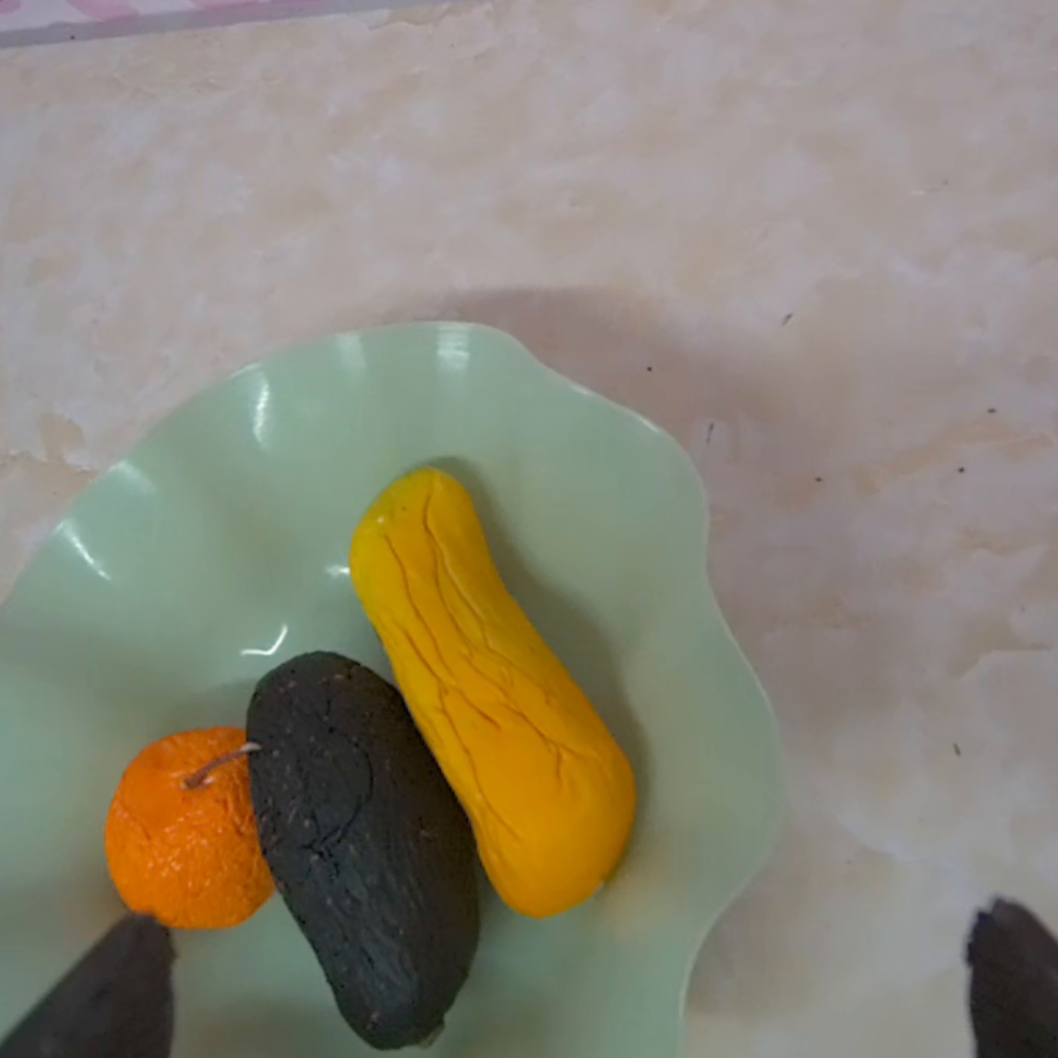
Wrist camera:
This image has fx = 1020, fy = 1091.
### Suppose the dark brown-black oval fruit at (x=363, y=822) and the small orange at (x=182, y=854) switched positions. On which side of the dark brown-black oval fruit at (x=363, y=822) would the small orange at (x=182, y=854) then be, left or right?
right

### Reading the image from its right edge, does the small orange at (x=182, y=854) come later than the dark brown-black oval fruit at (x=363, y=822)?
yes

